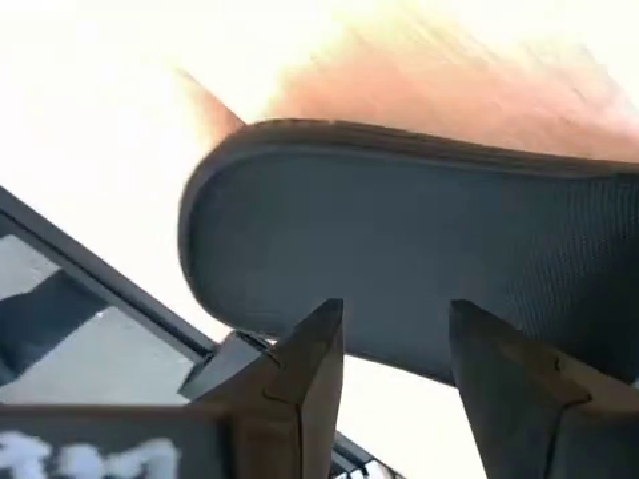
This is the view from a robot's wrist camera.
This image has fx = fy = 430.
So is the spot at 478,115 further from the camera than 100 millimeters, would you say?
a) No
b) Yes
Answer:
b) Yes
Quick sanity check: the spot at 413,201 more than 300 millimeters out from the camera?
a) No
b) Yes
Answer:
a) No
what is distance of the spot at 344,398 to the camera
a) 380 millimeters
b) 219 millimeters
Answer:
b) 219 millimeters
The spot at 252,45 vs the spot at 340,325: is the first one nearer the camera?
a) Yes
b) No
Answer:
b) No
how far apart the spot at 256,184 and the spot at 252,45
a) 51 millimeters
b) 25 millimeters
Answer:
a) 51 millimeters
If I'm looking through this camera, how far away is the spot at 256,184?
a) 138 millimeters
b) 51 millimeters
c) 84 millimeters
Answer:
a) 138 millimeters
